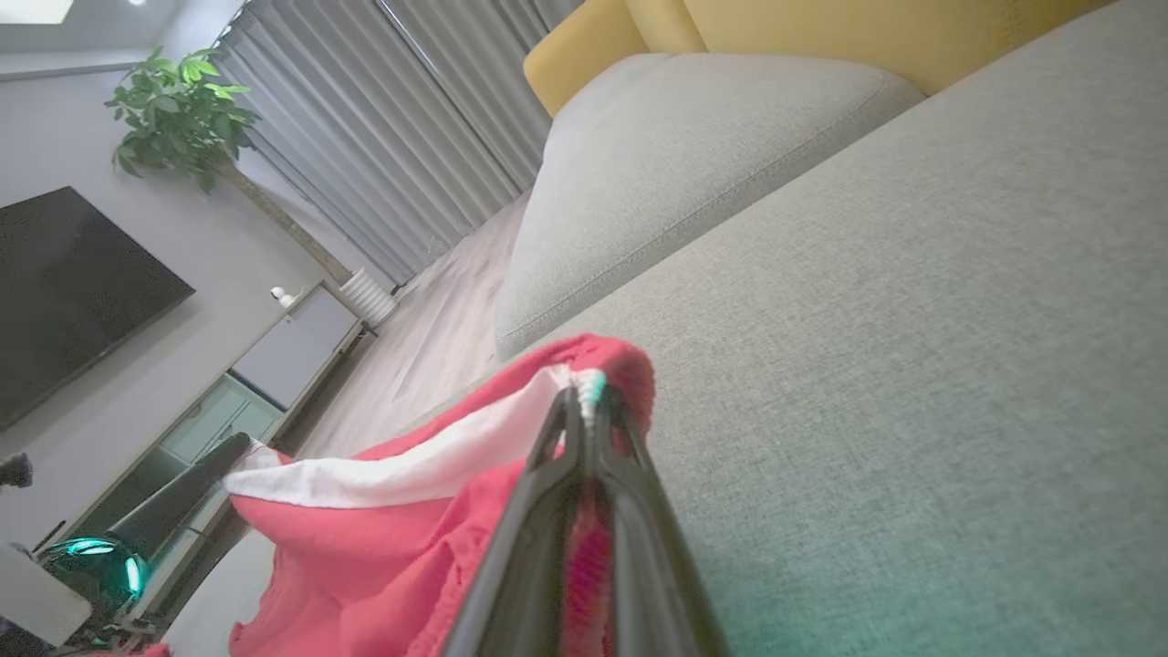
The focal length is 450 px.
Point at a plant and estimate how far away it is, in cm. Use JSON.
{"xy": [182, 110], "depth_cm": 240.2}
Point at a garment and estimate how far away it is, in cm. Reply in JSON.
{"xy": [382, 539], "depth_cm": 17.5}
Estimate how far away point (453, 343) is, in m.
1.865
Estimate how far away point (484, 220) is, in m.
3.678
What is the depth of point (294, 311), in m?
2.526
